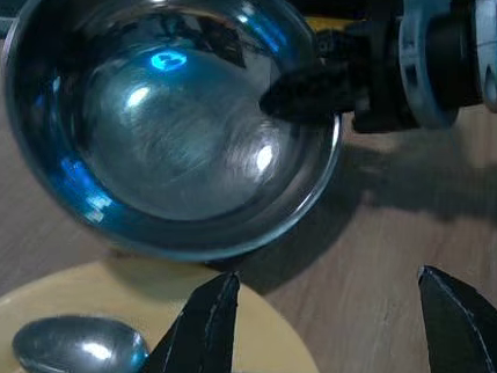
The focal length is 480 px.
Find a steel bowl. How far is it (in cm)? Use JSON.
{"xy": [144, 53], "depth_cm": 27.9}
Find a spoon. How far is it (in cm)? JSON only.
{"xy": [85, 357], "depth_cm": 21.2}
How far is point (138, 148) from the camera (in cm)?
27.0
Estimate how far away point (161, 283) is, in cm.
24.3
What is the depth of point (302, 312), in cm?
24.2
